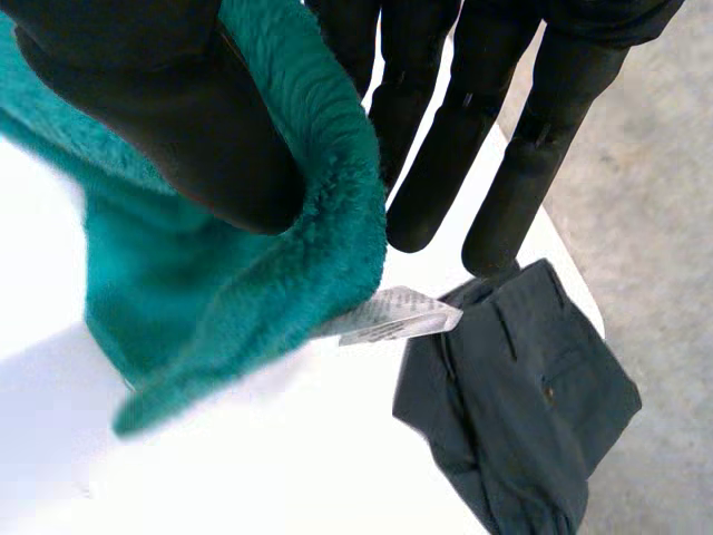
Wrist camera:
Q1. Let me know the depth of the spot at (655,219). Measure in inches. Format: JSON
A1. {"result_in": 22.9}

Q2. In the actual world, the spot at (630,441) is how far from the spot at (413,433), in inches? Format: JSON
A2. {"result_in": 22.4}

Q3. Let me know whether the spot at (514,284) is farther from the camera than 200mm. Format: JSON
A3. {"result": true}

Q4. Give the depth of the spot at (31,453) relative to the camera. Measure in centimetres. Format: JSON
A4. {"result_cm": 20.9}

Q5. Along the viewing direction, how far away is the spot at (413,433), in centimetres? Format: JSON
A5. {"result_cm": 35.0}

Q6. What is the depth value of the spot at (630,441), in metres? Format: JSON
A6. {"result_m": 0.714}

